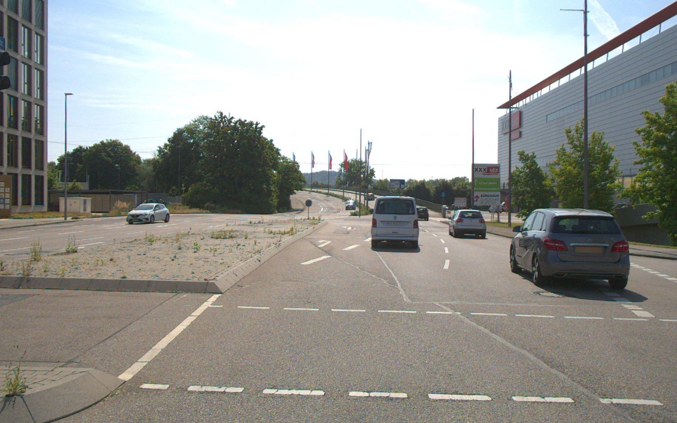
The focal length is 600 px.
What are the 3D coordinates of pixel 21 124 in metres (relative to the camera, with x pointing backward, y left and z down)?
(-58.45, 30.95, -8.07)

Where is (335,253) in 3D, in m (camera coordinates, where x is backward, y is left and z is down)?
(-19.52, 0.09, 1.31)

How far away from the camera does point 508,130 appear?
45.5 metres

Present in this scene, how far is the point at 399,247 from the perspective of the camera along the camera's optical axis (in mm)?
23114

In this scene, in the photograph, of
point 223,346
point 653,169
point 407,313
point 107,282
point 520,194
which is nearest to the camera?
point 223,346

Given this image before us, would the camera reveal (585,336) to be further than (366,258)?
No

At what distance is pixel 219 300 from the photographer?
9450 mm

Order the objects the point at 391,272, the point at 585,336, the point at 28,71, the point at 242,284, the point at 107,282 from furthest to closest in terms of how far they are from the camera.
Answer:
the point at 28,71, the point at 391,272, the point at 242,284, the point at 107,282, the point at 585,336

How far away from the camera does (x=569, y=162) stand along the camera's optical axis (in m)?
43.3

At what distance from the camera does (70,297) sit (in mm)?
9256

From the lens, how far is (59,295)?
9.38 metres

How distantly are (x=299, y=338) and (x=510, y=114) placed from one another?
42.0 meters

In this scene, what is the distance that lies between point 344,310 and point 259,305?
1340 millimetres

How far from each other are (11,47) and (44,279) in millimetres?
4296

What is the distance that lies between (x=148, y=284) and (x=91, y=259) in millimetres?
3958

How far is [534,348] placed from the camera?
6.66 meters

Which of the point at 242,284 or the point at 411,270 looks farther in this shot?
the point at 411,270

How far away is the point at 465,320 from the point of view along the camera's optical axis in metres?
8.15

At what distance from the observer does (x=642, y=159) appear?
32047 mm

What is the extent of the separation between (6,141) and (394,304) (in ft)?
186

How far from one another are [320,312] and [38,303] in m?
4.07

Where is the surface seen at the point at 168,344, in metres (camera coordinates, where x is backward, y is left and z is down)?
(-6.51, 1.85, 1.38)

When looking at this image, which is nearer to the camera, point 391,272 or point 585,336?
point 585,336
